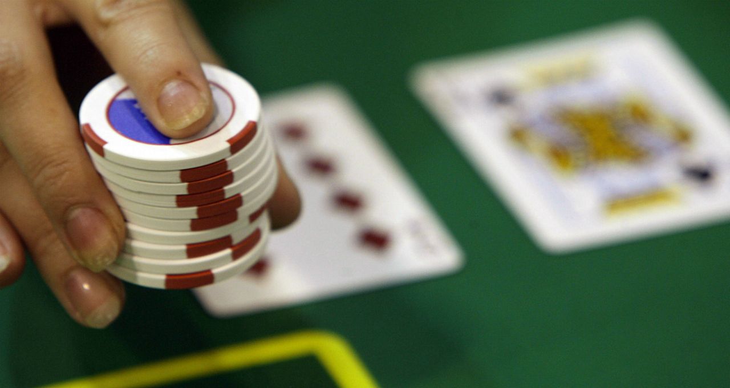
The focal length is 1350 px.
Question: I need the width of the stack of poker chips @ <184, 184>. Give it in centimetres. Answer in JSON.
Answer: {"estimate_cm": 3.7}

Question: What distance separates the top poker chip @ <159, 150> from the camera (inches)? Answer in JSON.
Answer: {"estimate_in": 11.4}

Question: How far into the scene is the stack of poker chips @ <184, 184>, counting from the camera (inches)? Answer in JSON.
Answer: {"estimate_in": 11.5}

